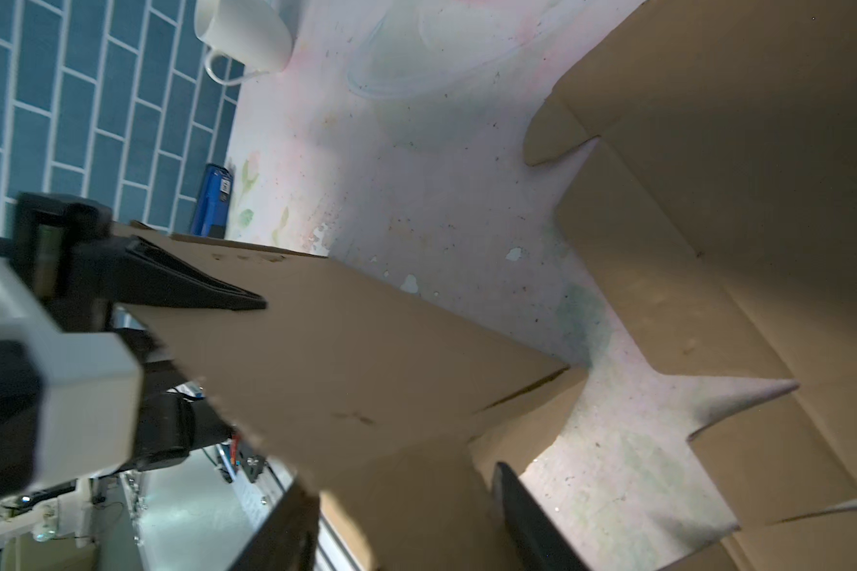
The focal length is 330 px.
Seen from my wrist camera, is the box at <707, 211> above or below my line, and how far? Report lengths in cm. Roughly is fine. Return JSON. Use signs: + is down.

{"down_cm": -5}

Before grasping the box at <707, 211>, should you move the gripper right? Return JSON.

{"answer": true}

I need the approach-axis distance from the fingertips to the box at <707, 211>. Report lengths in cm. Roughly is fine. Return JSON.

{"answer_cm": 12}

